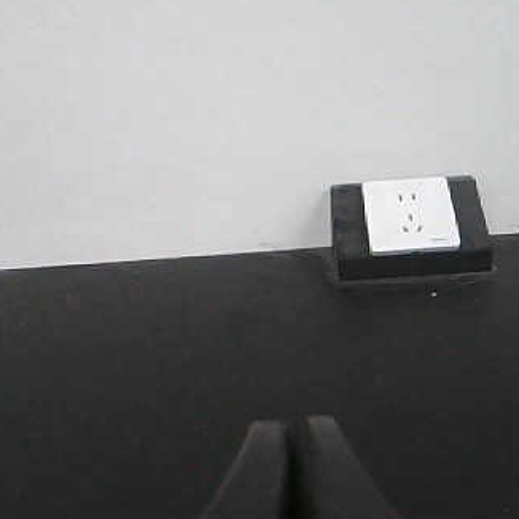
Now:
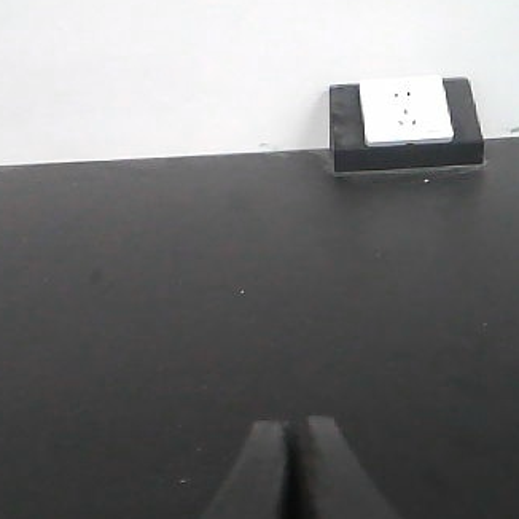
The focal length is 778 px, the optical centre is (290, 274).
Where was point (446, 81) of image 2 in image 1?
[451, 182]
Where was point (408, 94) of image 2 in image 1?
[413, 197]
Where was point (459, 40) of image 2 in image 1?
[464, 139]
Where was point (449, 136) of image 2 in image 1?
[456, 244]
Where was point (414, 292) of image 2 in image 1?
[428, 453]
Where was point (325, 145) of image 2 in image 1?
[327, 245]
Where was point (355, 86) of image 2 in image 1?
[358, 187]
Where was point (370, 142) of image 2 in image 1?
[374, 250]
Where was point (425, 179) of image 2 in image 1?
[433, 292]
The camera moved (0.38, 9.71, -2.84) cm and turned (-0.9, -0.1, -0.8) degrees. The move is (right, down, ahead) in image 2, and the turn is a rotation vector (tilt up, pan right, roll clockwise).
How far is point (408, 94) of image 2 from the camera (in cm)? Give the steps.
Same point in image 1: (413, 197)
Lens distortion: small
Without the rotation = (413, 197) rotated by (0.9, 0.1, 0.8) degrees = (416, 186)
Parallax in y = 186 - 94 = 92 px
Pixels from centre = 186 - 274 = -88 px
Depth = (focal length · move down - pixels from centre · move ahead) / parallax = (778 · 9.71 - (-88) · (-2.84)) / 92 = (7554.38 - 249.92) / 92 = 7304.46 / 92 = 79.4 cm
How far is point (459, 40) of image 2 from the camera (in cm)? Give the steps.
Same point in image 1: (464, 139)
Lens distortion: small
Without the rotation = (464, 139) rotated by (0.9, 0.1, 0.8) degrees = (468, 129)
Parallax in y = 129 - 40 = 89 px
Pixels from centre = 129 - 274 = -145 px
Depth = (focal length · move down - pixels from centre · move ahead) / parallax = (778 · 9.71 - (-145) · (-2.84)) / 89 = (7554.38 - 411.8) / 89 = 7142.58 / 89 = 80.3 cm
